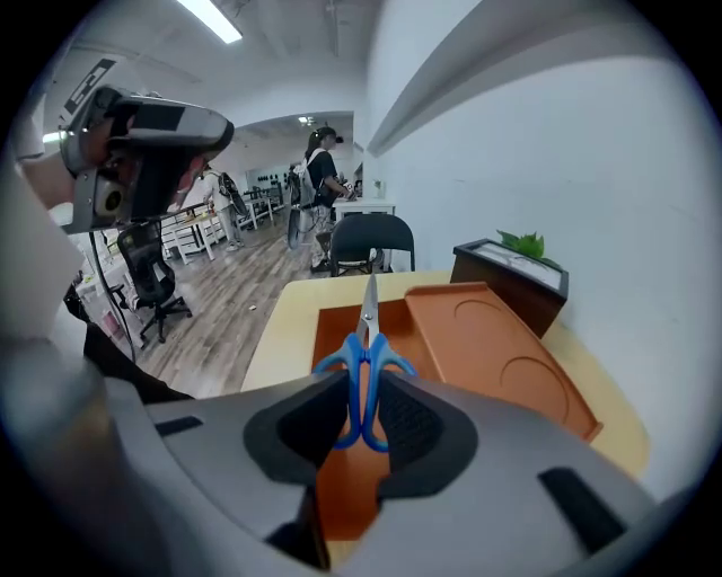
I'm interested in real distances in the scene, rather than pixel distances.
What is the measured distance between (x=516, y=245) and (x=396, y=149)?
1601 mm

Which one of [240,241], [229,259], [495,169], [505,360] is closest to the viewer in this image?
[505,360]

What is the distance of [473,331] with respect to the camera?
7.06 inches

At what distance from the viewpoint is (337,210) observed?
1.67 meters

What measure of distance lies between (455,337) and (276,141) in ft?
19.23

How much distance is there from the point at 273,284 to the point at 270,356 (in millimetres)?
1797

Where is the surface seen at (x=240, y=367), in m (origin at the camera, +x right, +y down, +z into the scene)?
(-0.806, 0.548, 0.936)

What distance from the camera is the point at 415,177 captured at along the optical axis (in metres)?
1.06

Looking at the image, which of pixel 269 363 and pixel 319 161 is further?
pixel 319 161

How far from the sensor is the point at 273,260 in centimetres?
234.3

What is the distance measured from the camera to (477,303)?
0.22 meters

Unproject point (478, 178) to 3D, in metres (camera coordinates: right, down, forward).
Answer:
(0.436, -0.400, 0.493)

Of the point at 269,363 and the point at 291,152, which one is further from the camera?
the point at 291,152

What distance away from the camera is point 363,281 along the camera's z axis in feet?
1.42

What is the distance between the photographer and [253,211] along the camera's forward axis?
12.634 ft

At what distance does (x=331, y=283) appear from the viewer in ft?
1.40

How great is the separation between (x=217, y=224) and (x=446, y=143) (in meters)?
4.63
